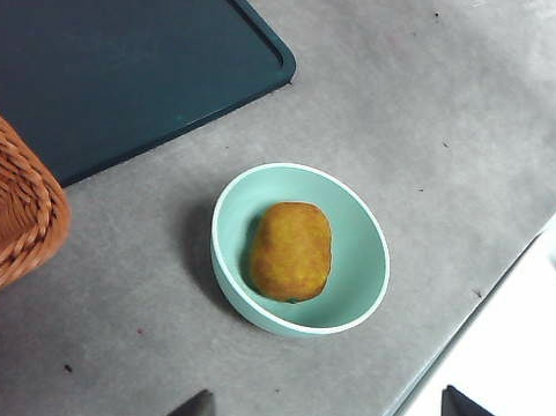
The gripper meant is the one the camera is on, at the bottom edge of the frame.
If the gripper moves 4.9 in in the direction it points, is it still short of the bowl located at x=358, y=246, or not? Reply YES or NO.
YES.

If the gripper moves 6 in in the direction it points, is it still short of the golden fruit located at x=289, y=249, or not? Reply YES or NO.
YES.

What direction, left or right, puts the gripper in line with the bowl located at x=358, y=246? Use a full sentence.
To reach the bowl located at x=358, y=246, the hand has to go right.

Relative to the gripper, is the golden fruit located at x=289, y=249 on the left? Reply YES or NO.
YES.

